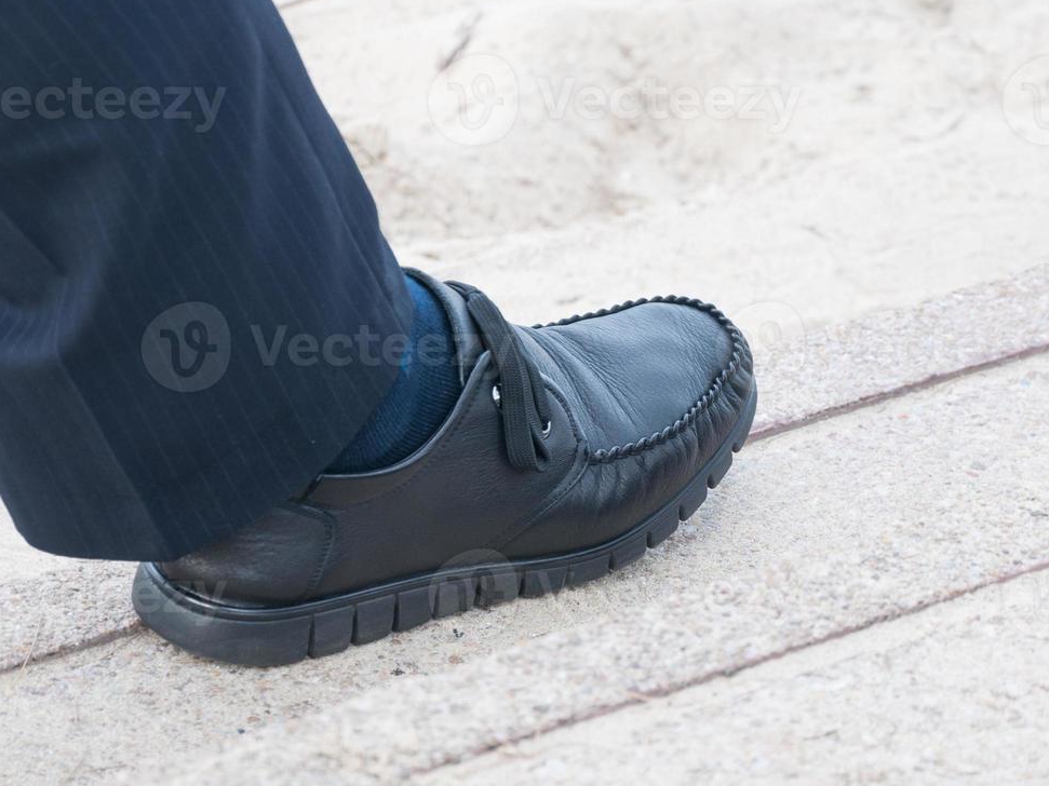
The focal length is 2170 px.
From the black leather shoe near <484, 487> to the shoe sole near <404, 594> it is 0.06 metres.
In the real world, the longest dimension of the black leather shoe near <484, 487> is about 0.26 metres.
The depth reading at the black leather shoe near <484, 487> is 0.87 metres.
